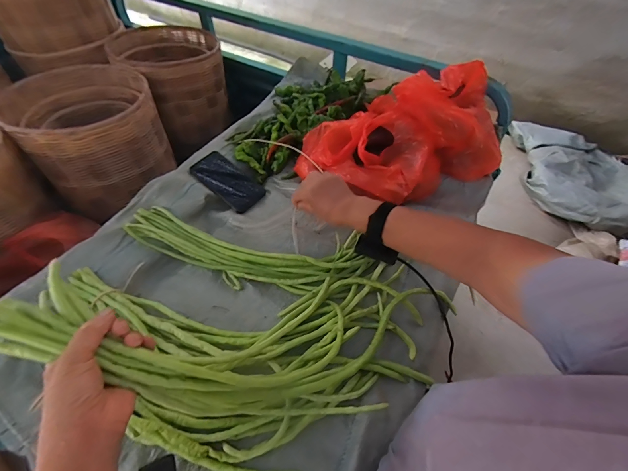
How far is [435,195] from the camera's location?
0.66 metres

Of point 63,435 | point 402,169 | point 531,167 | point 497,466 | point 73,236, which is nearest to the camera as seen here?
point 497,466

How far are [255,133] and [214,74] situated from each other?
0.40 meters

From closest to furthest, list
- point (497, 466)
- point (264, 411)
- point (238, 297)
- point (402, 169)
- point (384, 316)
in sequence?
point (497, 466) → point (264, 411) → point (384, 316) → point (238, 297) → point (402, 169)

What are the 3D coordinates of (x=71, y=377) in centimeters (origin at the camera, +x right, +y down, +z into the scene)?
(-20.5, 12.0, 26.4)

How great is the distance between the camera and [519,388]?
23.9 centimetres

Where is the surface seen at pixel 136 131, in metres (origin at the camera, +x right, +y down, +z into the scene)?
(-0.468, -0.276, 0.808)

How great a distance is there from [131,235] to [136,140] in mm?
372

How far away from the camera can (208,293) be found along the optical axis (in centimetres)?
54.2

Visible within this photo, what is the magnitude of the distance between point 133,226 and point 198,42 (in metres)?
0.89

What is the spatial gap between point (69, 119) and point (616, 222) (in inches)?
104.41

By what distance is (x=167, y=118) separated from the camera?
97.5cm

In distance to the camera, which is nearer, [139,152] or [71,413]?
[71,413]

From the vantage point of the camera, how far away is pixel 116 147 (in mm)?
781

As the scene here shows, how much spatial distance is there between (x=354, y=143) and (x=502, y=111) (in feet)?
1.42

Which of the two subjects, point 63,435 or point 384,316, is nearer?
point 63,435

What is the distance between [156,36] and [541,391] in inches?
53.88

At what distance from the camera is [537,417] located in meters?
0.22

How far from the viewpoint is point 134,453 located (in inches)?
15.48

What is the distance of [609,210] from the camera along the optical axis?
1750 mm

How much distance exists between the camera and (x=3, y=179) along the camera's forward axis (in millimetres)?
689

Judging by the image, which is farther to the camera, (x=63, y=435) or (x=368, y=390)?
(x=368, y=390)

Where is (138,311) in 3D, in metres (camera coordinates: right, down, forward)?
(-0.272, 0.116, 0.479)
